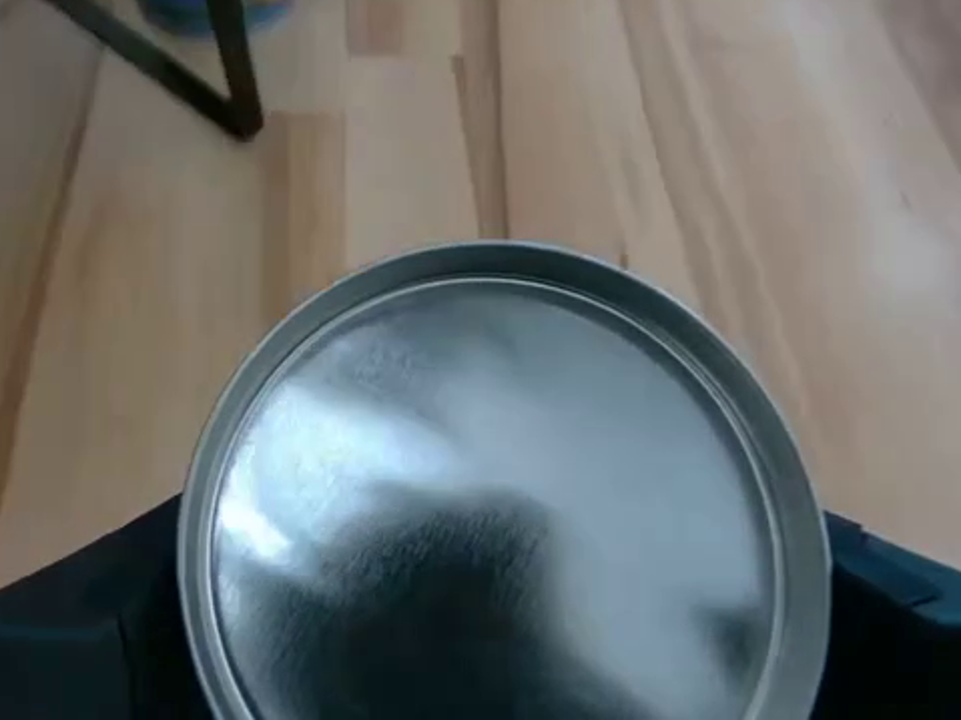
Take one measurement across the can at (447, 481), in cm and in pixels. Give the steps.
Real size ≈ 6.8 cm
Edges: (189, 481), (807, 481)
Size in the image = 807 − 189 = 618 px
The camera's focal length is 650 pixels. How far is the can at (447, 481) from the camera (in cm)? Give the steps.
Depth = focal length × real size ÷ size in the image = 650 × 6.8 ÷ 618 = 7.2 cm
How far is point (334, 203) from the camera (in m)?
0.221
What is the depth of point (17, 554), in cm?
16.6
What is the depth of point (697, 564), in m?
0.070
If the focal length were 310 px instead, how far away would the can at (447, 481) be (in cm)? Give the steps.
Depth = focal length × real size ÷ size in the image = 310 × 6.8 ÷ 618 = 3.4 cm
